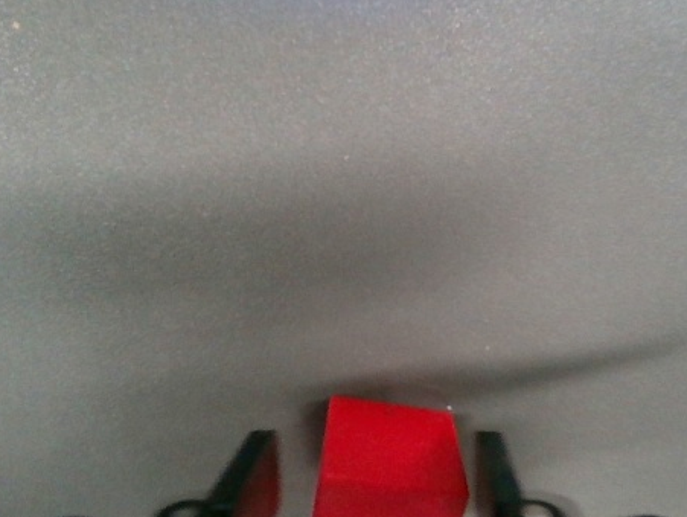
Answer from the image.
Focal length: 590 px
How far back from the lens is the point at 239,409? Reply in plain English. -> From where the picture was taken, the point at 239,409 is about 15.9 centimeters away.
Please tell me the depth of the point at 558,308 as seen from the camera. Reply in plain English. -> The distance between the lens and the point at 558,308 is 14.9 centimeters.
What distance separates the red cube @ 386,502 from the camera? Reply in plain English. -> The red cube @ 386,502 lies at roughly 13.2 centimeters from the camera.
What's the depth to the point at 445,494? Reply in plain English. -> Looking through the camera, the point at 445,494 is about 13.1 centimeters away.
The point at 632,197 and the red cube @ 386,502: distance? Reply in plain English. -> The actual distance between the point at 632,197 and the red cube @ 386,502 is close to 9.4 centimeters.
